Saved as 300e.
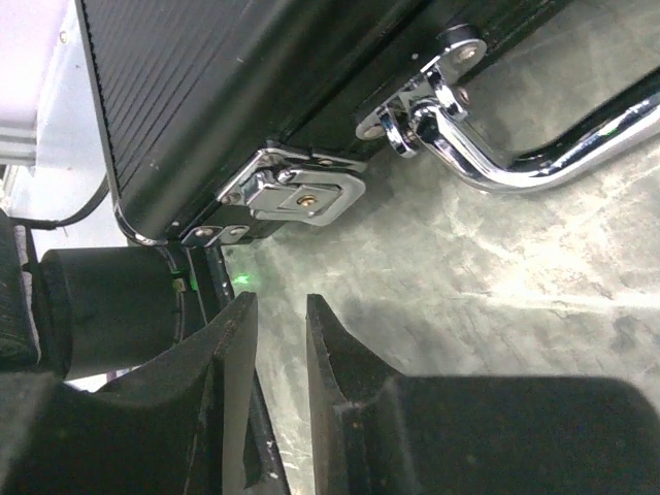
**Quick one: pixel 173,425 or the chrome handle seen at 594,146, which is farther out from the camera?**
the chrome handle seen at 594,146

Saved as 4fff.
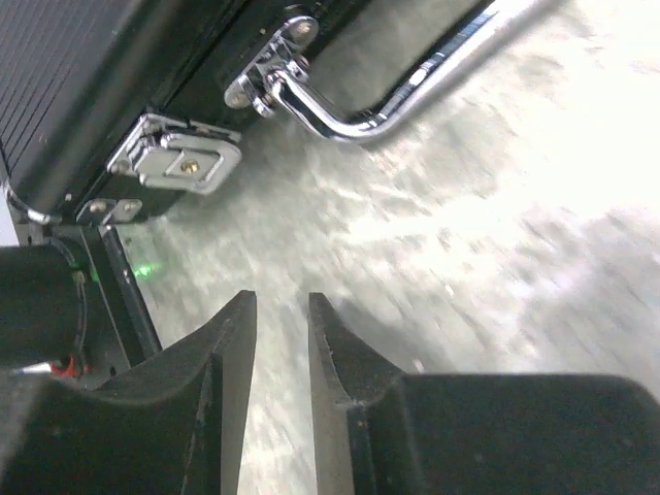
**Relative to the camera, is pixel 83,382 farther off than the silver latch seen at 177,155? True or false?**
true

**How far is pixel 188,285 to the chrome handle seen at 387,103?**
4.7 in

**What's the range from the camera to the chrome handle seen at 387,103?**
5.3 in

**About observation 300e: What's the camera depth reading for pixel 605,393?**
1.4 in

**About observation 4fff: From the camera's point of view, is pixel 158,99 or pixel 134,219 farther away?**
pixel 134,219

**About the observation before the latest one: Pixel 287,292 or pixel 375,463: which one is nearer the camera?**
pixel 375,463

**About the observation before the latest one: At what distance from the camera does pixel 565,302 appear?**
4.6 in

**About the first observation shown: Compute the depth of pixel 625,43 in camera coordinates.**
4.1 in

